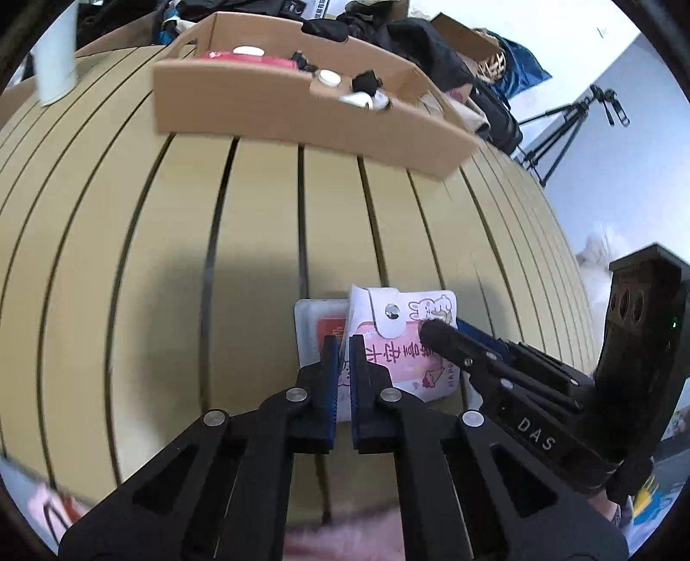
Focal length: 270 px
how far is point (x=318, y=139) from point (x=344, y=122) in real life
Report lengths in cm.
2.7

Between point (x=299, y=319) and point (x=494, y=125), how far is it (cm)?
65.6

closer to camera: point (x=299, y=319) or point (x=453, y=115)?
point (x=299, y=319)

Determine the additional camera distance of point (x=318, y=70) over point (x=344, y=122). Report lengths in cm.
9.9

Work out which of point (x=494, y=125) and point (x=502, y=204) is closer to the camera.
point (x=502, y=204)

